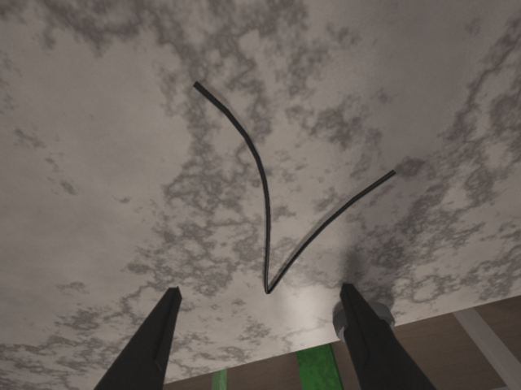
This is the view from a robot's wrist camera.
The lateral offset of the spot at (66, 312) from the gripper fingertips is 26.4 cm left.
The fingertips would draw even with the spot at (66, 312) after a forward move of 12.6 cm.
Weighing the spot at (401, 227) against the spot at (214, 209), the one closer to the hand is the spot at (214, 209).
